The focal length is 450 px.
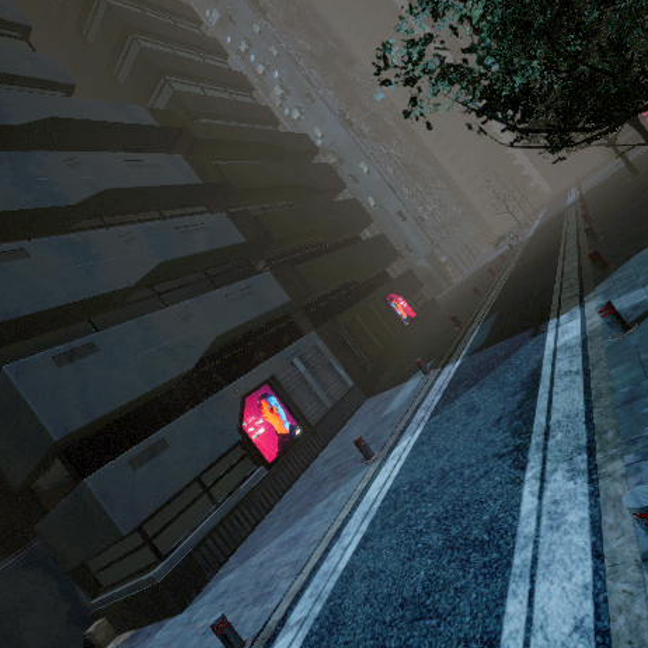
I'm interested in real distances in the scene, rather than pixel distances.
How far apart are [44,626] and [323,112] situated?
4620cm

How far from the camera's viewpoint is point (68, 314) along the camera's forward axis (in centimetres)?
1179

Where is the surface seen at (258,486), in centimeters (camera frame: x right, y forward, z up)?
(-182, 1209, -447)

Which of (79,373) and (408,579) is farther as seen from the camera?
(79,373)

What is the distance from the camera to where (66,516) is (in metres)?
10.2

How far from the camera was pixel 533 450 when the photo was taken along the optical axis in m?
5.84

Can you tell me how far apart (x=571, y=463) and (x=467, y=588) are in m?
1.87

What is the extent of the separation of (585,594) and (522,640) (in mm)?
601

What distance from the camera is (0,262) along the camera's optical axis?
10.7 m

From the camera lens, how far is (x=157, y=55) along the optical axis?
25010mm

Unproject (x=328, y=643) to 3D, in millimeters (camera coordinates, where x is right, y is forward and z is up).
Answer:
(47, 4897, -3600)

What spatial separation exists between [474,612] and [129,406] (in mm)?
9891

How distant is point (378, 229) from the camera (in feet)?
154

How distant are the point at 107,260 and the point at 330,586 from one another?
10.9 metres

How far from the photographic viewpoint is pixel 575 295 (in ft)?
37.7

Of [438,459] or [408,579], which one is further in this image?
[438,459]

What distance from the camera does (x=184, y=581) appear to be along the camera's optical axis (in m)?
9.41

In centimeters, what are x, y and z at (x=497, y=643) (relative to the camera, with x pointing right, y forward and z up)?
(136, 349, -252)

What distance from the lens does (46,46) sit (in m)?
27.5

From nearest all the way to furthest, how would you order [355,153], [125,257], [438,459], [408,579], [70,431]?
[408,579], [438,459], [70,431], [125,257], [355,153]

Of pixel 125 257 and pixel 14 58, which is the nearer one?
pixel 125 257

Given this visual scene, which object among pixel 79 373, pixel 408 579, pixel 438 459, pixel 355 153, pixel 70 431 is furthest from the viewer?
pixel 355 153

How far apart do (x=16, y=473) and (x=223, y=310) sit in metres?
7.40
